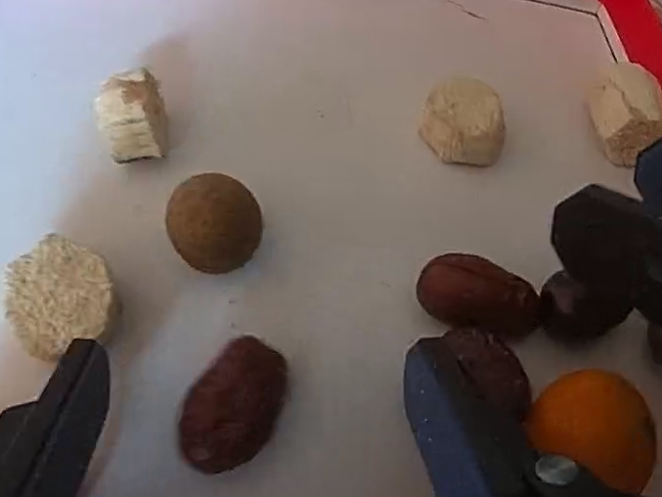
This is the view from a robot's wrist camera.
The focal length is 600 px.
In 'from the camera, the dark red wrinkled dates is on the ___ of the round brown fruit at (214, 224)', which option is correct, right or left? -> Right.
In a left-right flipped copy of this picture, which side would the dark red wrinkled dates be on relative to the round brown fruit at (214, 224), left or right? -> Left.
